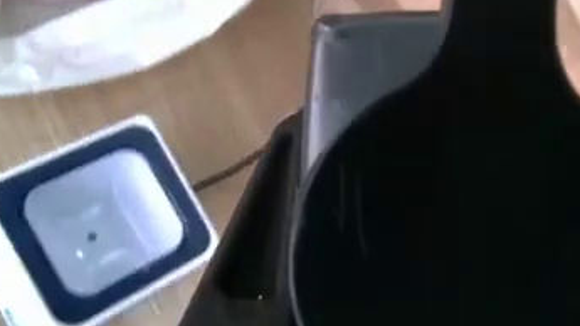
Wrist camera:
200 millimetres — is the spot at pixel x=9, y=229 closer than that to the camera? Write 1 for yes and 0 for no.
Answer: 0
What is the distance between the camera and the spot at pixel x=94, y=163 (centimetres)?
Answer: It's 34.0 centimetres away.
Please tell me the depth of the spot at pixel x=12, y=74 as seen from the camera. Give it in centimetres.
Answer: It's roughly 35.3 centimetres from the lens.
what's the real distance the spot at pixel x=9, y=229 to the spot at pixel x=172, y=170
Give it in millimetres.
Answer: I get 94 millimetres.
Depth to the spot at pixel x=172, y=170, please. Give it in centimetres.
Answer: Depth: 35.8 centimetres.
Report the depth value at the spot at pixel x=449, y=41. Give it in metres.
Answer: Depth: 0.061 metres.
